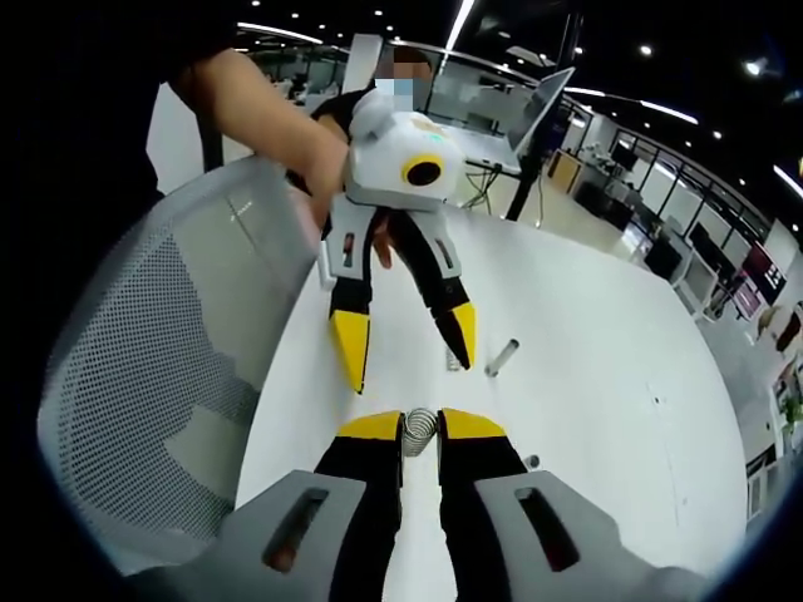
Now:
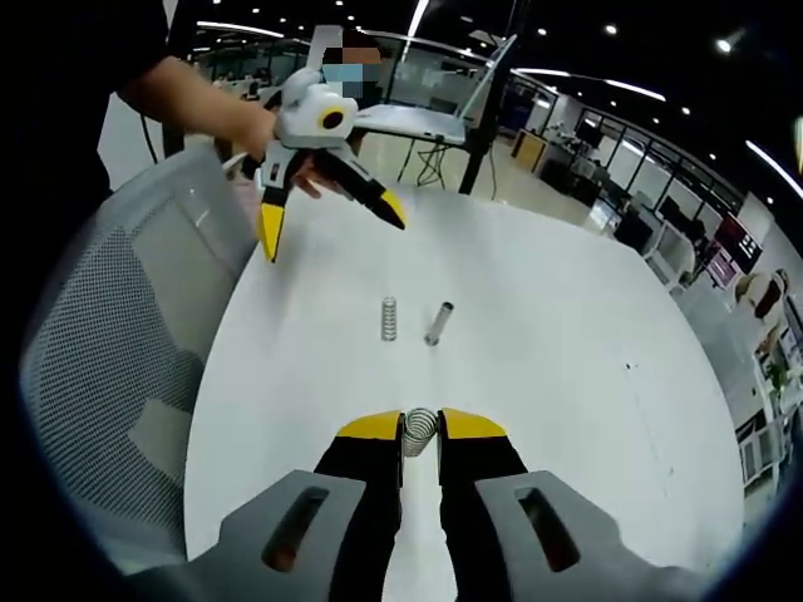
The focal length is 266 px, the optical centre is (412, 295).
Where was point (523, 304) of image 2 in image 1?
[571, 338]
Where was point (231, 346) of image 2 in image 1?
[293, 369]
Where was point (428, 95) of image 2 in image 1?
[465, 110]
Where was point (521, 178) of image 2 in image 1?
[557, 199]
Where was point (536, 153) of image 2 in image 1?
[571, 174]
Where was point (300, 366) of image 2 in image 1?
[367, 394]
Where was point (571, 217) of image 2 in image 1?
[605, 241]
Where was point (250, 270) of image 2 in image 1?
[308, 289]
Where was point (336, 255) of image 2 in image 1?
[398, 280]
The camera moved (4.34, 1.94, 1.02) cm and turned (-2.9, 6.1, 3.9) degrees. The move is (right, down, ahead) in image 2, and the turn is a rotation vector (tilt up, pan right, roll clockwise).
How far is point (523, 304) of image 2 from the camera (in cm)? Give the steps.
Same point in image 1: (571, 338)
Lens distortion: too large to triangulate
Depth by eye ≈ 37.2 cm
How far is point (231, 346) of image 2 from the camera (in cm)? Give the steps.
Same point in image 1: (293, 369)
Lens distortion: too large to triangulate
Depth by eye ≈ 22.1 cm
